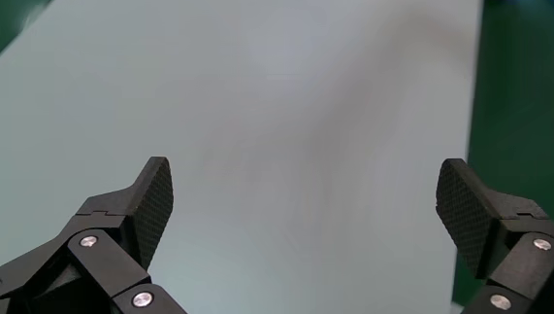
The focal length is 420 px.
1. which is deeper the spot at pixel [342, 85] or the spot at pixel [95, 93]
the spot at pixel [342, 85]
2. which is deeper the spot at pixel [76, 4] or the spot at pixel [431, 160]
the spot at pixel [431, 160]
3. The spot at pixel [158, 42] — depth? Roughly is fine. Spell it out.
fifty-one centimetres
